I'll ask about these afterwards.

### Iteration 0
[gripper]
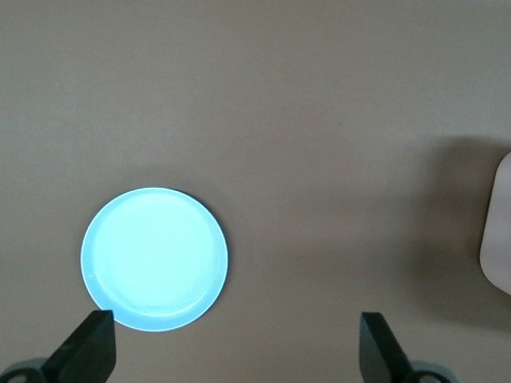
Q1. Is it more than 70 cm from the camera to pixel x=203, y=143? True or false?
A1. False


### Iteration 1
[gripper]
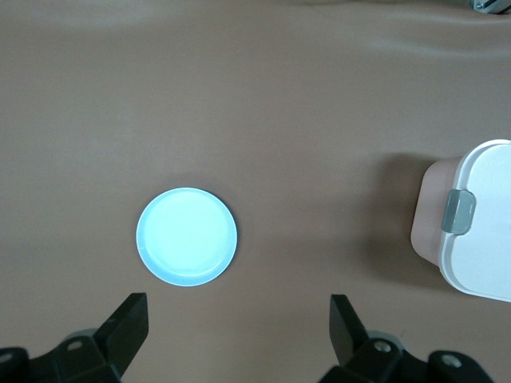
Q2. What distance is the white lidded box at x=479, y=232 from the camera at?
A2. 45.2 cm

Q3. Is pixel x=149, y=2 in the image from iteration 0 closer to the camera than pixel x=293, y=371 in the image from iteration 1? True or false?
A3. True

